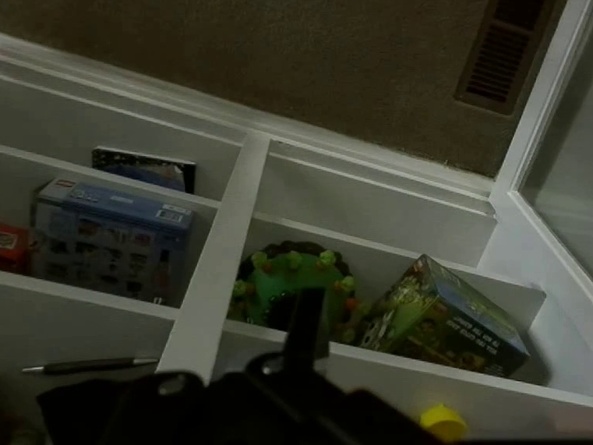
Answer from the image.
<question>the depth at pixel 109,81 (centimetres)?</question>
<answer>117.4 cm</answer>
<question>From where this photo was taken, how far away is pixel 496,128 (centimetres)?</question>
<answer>123.6 cm</answer>
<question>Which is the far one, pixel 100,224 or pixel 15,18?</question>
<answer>pixel 15,18</answer>
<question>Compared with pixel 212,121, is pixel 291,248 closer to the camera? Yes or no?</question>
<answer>yes</answer>
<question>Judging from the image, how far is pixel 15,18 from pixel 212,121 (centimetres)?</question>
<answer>41.0 cm</answer>
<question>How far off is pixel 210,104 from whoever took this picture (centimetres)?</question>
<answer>120.5 cm</answer>
